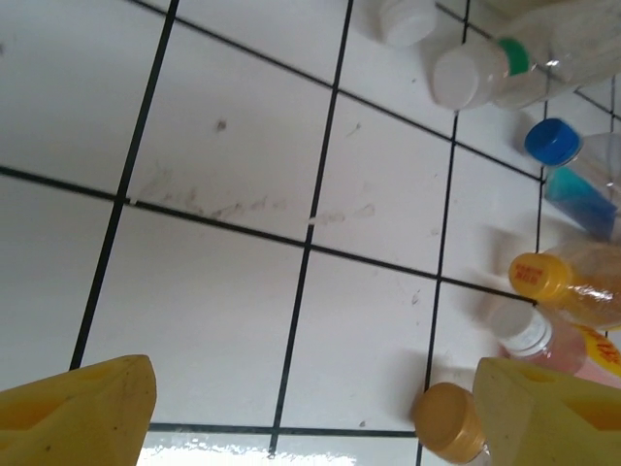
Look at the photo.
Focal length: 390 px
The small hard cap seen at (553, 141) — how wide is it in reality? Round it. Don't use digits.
Four centimetres.
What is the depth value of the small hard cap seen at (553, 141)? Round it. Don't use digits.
Twenty-seven centimetres.
